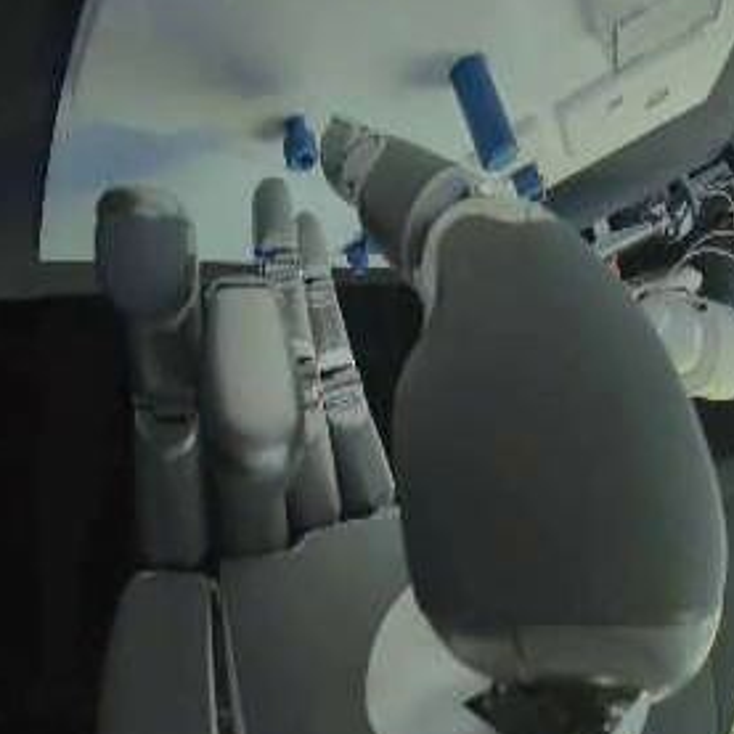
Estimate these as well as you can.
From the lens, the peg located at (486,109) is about 11 cm away.
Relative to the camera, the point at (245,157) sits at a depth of 14 cm.
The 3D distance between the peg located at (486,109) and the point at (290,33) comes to 7 cm.
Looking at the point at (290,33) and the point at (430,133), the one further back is the point at (430,133).
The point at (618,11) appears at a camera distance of 9 cm.
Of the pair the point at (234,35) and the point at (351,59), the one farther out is the point at (351,59).
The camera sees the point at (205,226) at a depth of 19 cm.
